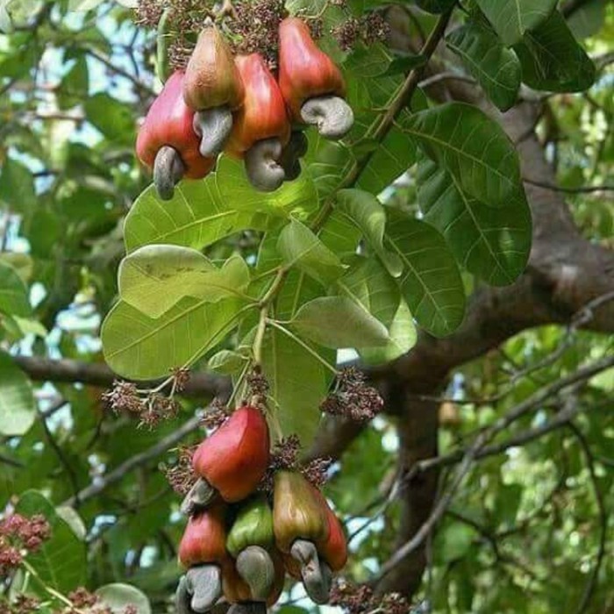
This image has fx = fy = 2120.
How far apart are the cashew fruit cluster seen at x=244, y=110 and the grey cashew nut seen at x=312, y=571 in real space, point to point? 24.7 cm.
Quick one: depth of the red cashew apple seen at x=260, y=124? 112.6 cm.
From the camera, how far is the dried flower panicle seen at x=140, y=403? 119.6 cm.
